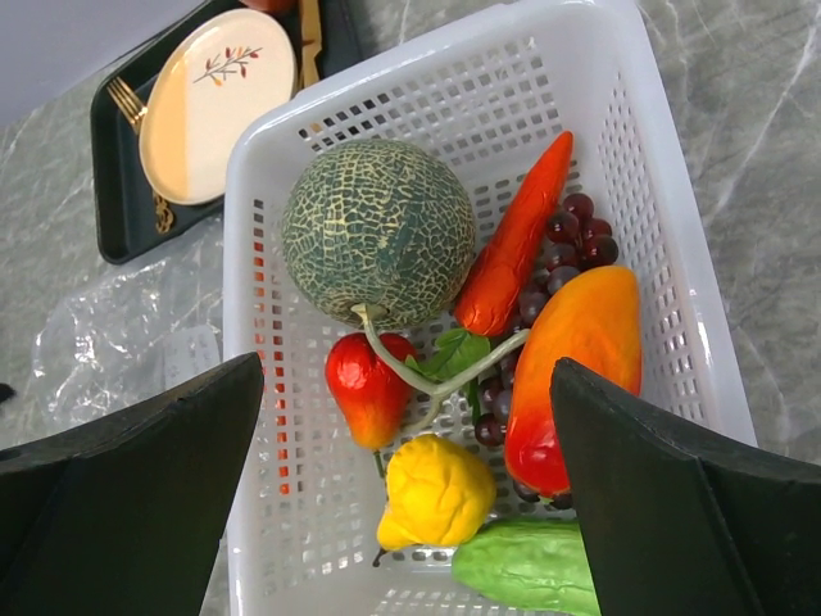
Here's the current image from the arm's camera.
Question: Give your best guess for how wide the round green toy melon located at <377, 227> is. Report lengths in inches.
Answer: Looks like 4.5in.

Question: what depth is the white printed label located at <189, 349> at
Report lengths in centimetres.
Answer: About 47.4cm from the camera.

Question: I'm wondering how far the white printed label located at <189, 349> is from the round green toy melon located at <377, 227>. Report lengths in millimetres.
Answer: approx 301mm

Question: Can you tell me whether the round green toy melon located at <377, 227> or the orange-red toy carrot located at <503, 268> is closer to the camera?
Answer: It looks like the round green toy melon is nearer.

